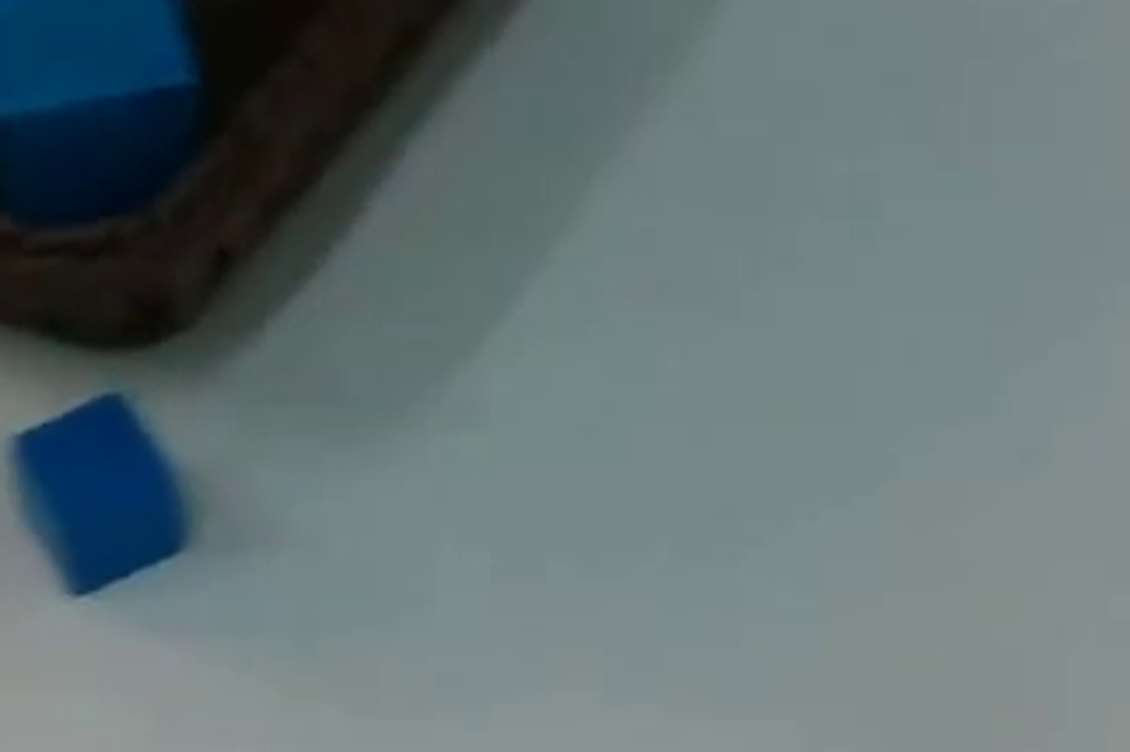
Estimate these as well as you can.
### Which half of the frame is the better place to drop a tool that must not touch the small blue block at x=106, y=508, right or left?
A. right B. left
A.

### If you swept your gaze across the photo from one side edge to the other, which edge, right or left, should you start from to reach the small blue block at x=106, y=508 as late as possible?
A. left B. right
B.

